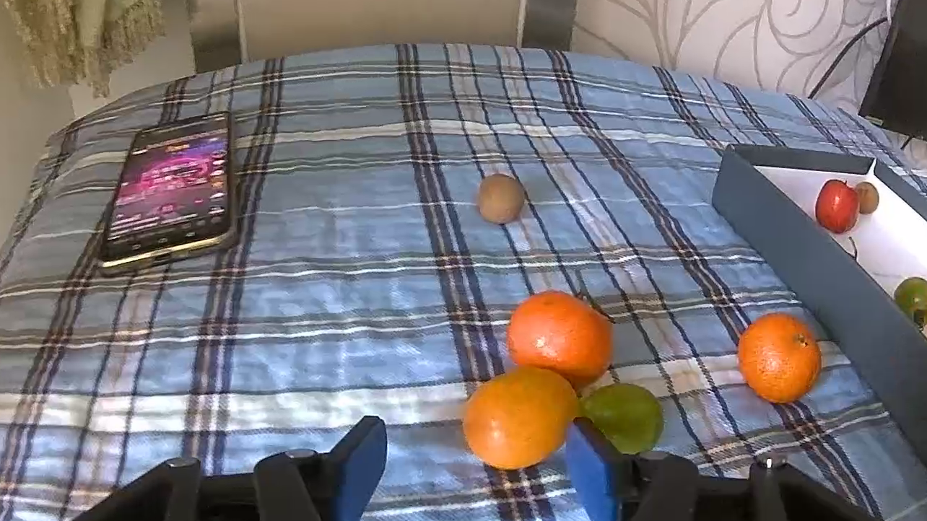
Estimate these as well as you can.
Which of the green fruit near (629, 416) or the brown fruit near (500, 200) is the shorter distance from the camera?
That would be the green fruit.
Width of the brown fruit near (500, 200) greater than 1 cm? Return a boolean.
True
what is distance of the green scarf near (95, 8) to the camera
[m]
Close to 0.299 m.
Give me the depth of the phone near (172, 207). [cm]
It's roughly 25.4 cm from the lens.
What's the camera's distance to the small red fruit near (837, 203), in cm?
The depth is 29.0 cm.
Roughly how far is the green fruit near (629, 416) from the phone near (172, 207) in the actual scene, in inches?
Around 9.7 in.
